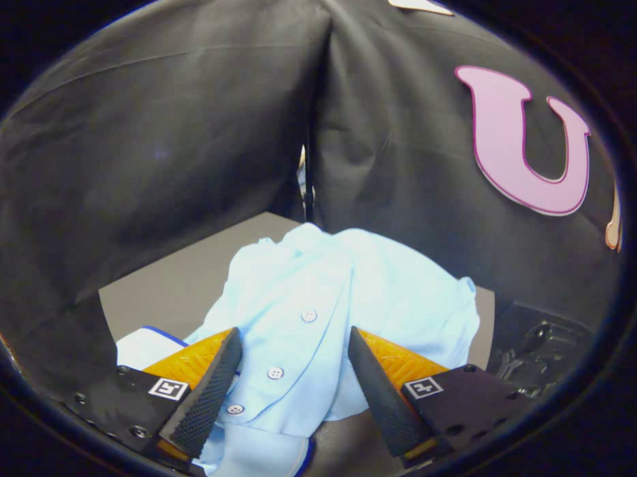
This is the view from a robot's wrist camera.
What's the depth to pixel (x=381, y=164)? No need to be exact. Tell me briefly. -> Pixel (x=381, y=164) sits 43 centimeters from the camera.
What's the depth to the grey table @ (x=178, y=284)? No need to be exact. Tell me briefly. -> The grey table @ (x=178, y=284) sits 23 centimeters from the camera.
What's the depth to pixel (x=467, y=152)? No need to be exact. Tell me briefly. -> Pixel (x=467, y=152) sits 31 centimeters from the camera.
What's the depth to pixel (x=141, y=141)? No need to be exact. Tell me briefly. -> Pixel (x=141, y=141) sits 20 centimeters from the camera.
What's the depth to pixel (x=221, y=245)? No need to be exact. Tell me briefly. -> Pixel (x=221, y=245) sits 32 centimeters from the camera.
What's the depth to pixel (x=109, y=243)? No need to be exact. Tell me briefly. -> Pixel (x=109, y=243) sits 22 centimeters from the camera.
